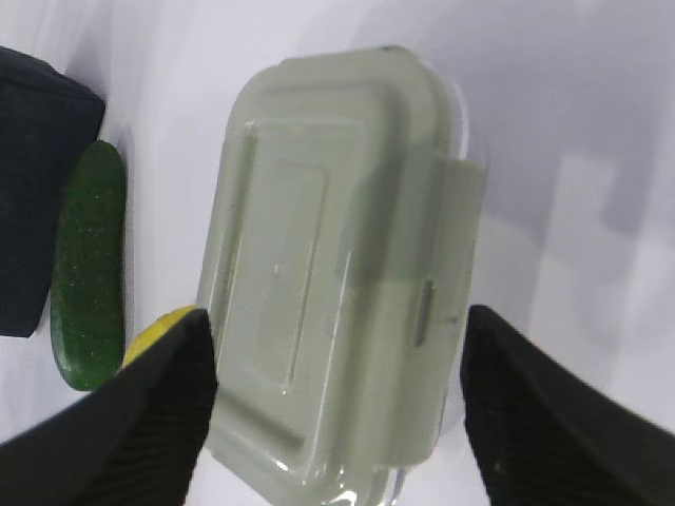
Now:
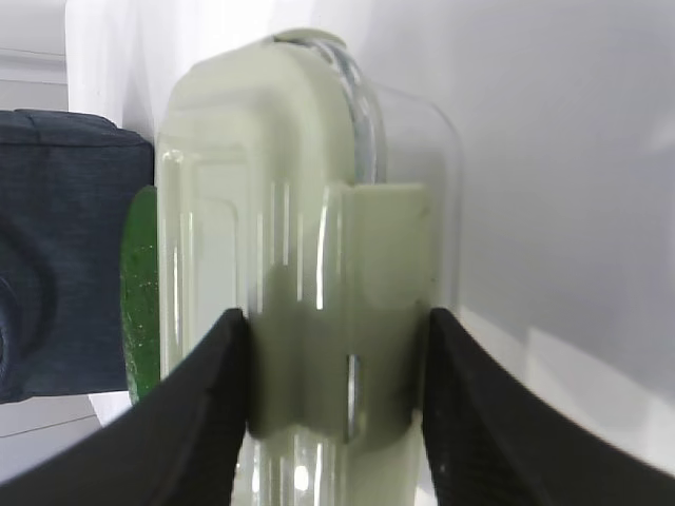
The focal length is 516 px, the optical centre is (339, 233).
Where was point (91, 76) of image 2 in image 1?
[30, 19]
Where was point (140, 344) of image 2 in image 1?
[72, 283]
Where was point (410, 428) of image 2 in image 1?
moved
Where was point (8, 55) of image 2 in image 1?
out of view
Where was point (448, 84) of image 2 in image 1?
hidden
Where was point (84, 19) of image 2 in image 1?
out of view
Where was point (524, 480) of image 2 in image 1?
on the gripper
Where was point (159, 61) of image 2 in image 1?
[134, 30]
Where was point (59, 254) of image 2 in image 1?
out of view
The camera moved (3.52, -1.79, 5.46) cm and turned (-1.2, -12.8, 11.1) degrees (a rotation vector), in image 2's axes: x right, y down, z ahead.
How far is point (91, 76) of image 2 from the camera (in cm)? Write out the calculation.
In image 1: (30, 19)
Lens distortion: small
Corrected for the turn = (30, 19) rotated by (1.2, 12.8, -11.1) degrees = (137, 77)
Parallax in x = 137 − 91 = 46 px
Pixels from centre = 137 − 339 = -202 px
Depth = (focal length × move right − pixels from centre × move ahead) ÷ parallax = (516 × 3.52 − (-202) × 5.46) ÷ 46 = (1816.32 − (-1102.92)) ÷ 46 = 2919.24 ÷ 46 = 63.5 cm
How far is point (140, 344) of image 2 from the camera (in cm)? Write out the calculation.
In image 1: (72, 283)
Lens distortion: small
Corrected for the turn = (72, 283) rotated by (1.2, 12.8, -11.1) degrees = (217, 304)
Parallax in x = 217 − 140 = 77 px
Pixels from centre = 217 − 339 = -122 px
Depth = (focal length × move right − pixels from centre × move ahead) ÷ parallax = (516 × 3.52 − (-122) × 5.46) ÷ 77 = (1816.32 − (-666.12)) ÷ 77 = 2482.44 ÷ 77 = 32.2 cm
